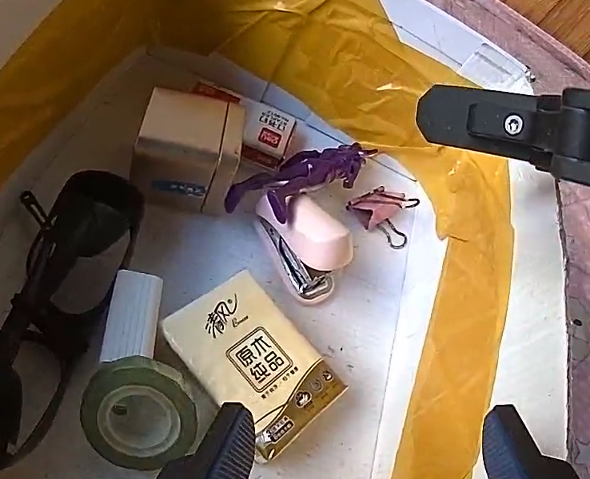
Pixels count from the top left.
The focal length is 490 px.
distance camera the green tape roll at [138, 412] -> Around 0.184 m.
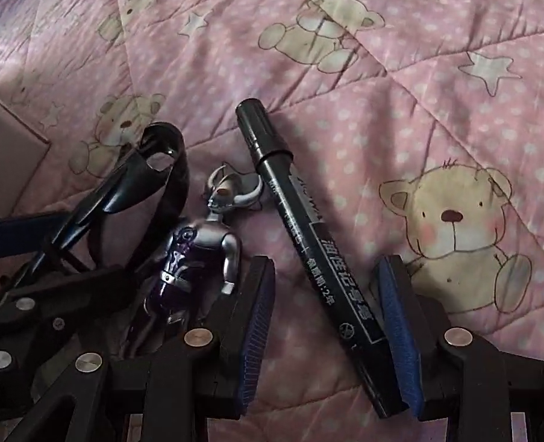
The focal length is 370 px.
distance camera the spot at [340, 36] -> Around 0.168 m.
